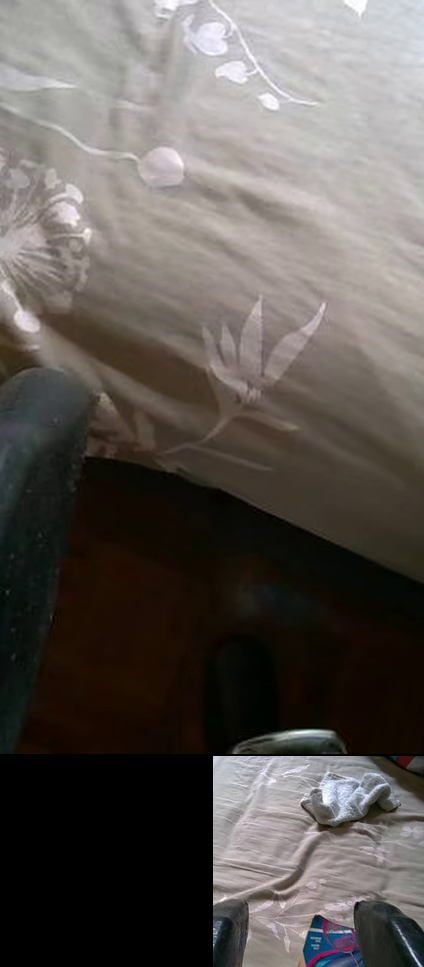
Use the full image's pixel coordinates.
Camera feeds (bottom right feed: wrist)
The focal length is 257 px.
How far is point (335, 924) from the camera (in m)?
0.362
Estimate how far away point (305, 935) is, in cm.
36.6
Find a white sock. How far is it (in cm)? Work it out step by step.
Position in the image: (349, 797)
Edges: (303, 808), (388, 783)
Size in pixels = sqrt((388 - 303)^2 + (808 - 783)^2) = 89 px
Actual size ≈ 18.1 cm
Depth = focal length * actual size / size in pixels = 257 * 18.1 / 89 = 52.3 cm
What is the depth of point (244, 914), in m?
0.091
